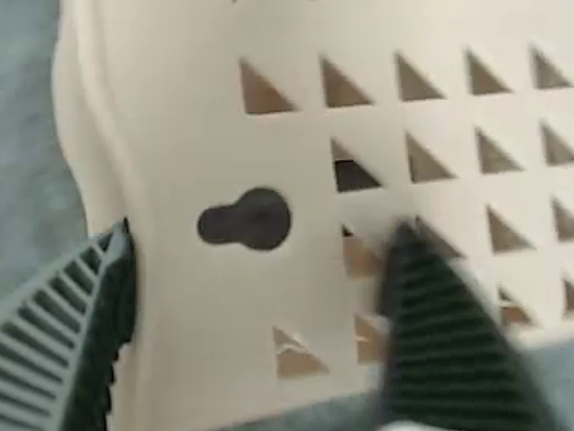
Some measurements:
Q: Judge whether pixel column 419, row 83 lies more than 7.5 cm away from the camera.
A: Yep.
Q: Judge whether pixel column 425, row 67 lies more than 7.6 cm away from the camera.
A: Yep.
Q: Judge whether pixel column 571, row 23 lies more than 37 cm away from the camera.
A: Nope.
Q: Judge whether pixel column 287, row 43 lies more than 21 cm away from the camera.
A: Nope.
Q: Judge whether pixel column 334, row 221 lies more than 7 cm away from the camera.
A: Yep.
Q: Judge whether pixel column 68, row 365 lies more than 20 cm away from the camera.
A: Nope.
